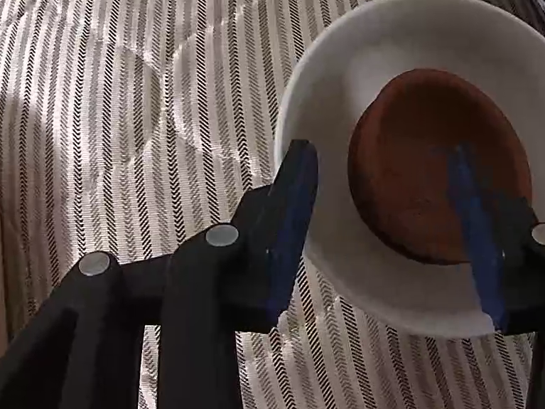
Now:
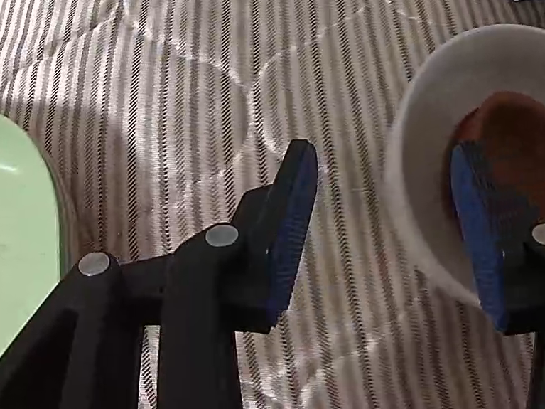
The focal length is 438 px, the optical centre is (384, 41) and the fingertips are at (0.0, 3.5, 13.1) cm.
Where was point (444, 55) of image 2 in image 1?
[353, 25]
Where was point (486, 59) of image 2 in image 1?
[404, 30]
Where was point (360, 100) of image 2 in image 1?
[277, 80]
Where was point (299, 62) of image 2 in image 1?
[215, 42]
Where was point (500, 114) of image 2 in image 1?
[422, 91]
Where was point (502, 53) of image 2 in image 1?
[423, 24]
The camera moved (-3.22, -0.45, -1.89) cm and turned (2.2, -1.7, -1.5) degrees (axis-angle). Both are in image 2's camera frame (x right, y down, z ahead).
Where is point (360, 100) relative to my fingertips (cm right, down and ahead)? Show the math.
Match in image 1: (277, 80)
Lens distortion: small
Corrected for the turn = (277, 80) rotated by (-2.2, 1.7, 1.5) degrees = (289, 94)
Disparity in x = 289 - 360 = -71 px
Pixels from centre = 289 - 384 = -95 px
Depth = (focal length * move right - pixels from centre * move ahead) / disparity = (438 * (-3.22) - (-95) * (-1.89)) / (-71) = (-1410.36 - 179.55) / (-71) = -1589.91 / (-71) = 22.4 cm
Right of the camera = (x - centre x) * depth / focal length = (360 - 384) * 22.4 / 438 = -1.2 cm
Down from the camera = (y - centre y) * depth / focal length = (100 - 41) * 22.4 / 438 = 3.0 cm
From the fingertips = (right, down, depth) - fingertips = (-1.2, 3.0, 22.4) - (0.0, 3.5, 13.1) = (-1.2, -0.5, 9.3) cm
If I closed now, would that point be between the fingertips? no
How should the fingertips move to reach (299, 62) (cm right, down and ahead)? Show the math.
Match in image 1: (215, 42)
Lens distortion: too large to triangulate
Estimated depth: about 22.1 cm
Right of the camera = (x - centre x) * depth / focal length = (299 - 384) * 22.1 / 438 = -4.3 cm
Down from the camera = (y - centre y) * depth / focal length = (62 - 41) * 22.1 / 438 = 1.1 cm
From the fingertips = (right, down, depth) - fingertips = (-4.3, 1.1, 22.1) - (0.0, 3.5, 13.1) = (-4.3, -2.4, 9.0) cm
If I closed now, would that point be between the fingertips? no
